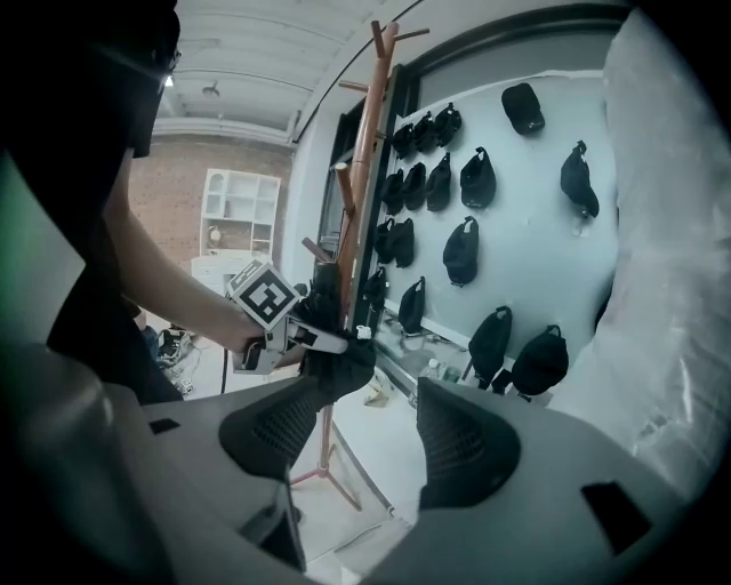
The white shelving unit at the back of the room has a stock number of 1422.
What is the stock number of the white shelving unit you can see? 1422
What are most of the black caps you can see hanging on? They are hanging on a large, pale upright board.
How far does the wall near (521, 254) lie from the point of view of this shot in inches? Around 18.8 in
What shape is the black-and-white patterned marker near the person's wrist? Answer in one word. Square
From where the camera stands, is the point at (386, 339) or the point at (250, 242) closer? The point at (386, 339)
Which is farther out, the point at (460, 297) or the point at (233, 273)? The point at (233, 273)
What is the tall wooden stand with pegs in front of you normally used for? Hanging coats and hats
